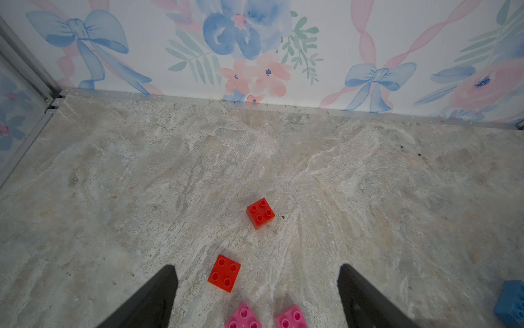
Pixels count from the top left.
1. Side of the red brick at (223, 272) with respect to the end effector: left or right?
left
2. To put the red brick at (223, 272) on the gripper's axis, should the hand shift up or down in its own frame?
down
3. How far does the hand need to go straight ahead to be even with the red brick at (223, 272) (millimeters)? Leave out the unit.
86
